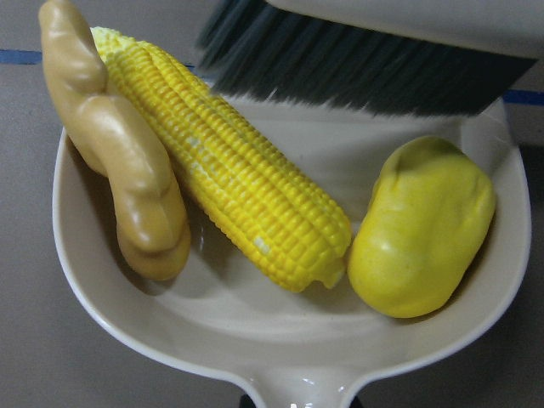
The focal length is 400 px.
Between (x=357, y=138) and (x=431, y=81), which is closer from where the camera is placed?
(x=431, y=81)

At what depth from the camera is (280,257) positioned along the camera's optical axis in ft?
0.560

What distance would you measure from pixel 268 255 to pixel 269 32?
9.0 cm

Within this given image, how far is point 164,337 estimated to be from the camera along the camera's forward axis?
17.7 cm

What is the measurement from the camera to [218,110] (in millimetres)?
189

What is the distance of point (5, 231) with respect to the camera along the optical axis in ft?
0.749

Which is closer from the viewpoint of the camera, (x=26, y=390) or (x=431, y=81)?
(x=431, y=81)

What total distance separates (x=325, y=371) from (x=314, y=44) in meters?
0.127

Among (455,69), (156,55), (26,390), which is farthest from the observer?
(26,390)

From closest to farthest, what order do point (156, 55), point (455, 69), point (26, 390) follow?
point (455, 69), point (156, 55), point (26, 390)

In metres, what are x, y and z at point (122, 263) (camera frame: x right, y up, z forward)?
(-0.076, -0.029, 0.202)

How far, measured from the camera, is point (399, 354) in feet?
0.537

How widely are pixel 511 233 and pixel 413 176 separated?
52mm

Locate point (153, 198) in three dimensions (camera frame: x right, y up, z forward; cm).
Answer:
(-5.0, 0.3, 16.5)

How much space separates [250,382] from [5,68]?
240 mm

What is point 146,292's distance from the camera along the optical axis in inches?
8.09

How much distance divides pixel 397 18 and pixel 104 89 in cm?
12.0

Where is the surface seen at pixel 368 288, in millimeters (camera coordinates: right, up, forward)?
(43, -37, 176)

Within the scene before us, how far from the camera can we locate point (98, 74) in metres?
0.165

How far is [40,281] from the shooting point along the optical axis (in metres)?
0.225

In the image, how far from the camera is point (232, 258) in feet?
0.709

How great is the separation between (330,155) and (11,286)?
0.199 m

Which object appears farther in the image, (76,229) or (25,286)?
(25,286)
